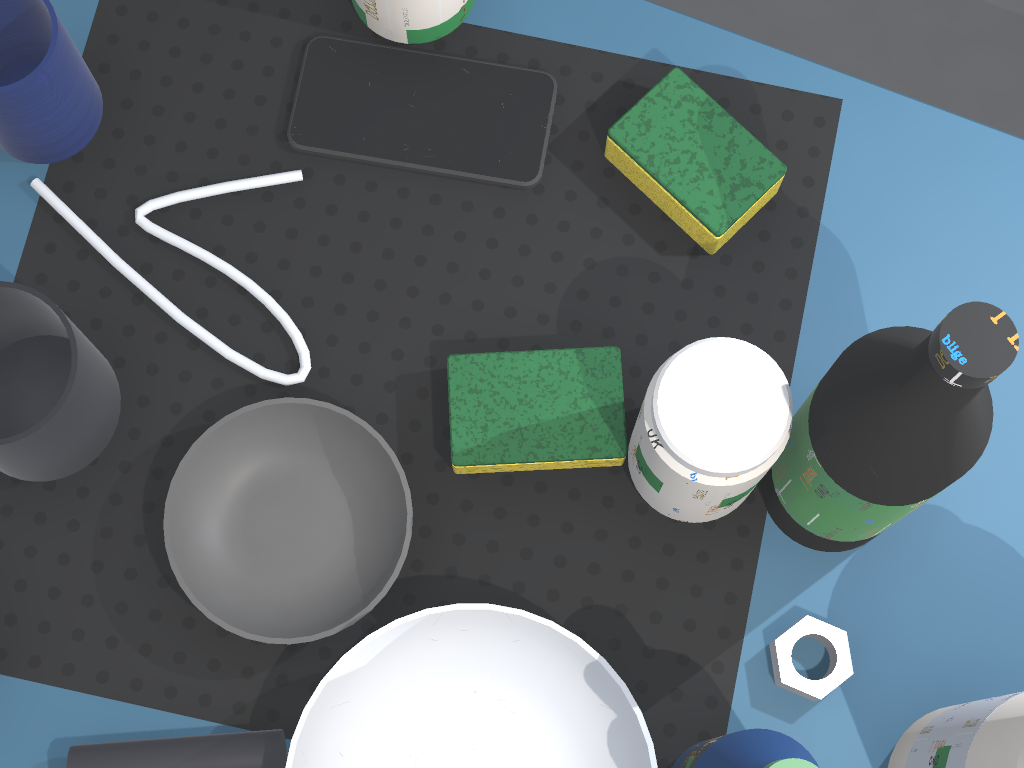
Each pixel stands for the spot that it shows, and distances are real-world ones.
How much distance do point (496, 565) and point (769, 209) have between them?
0.259m

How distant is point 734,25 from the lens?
5.908 feet

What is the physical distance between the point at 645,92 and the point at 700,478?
279 millimetres

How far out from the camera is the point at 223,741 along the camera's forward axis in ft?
2.828

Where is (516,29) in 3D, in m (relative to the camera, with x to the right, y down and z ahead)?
(0.003, -0.210, 0.984)

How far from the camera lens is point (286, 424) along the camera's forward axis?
2.981 feet

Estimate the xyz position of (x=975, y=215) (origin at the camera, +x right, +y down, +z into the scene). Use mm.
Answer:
(267, -97, 957)

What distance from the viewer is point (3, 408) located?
3.031ft

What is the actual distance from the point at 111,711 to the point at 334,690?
131 mm

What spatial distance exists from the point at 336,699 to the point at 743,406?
25.9cm

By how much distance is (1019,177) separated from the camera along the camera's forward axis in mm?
962

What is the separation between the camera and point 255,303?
3.093 ft

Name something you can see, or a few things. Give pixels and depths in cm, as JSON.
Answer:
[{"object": "sponge", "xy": [536, 410], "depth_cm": 89.9}]

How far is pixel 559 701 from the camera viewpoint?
874mm

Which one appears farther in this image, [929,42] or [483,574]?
[929,42]

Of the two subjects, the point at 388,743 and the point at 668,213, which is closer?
the point at 388,743

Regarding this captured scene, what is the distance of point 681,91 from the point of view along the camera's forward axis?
934 millimetres

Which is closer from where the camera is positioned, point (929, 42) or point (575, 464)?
point (575, 464)
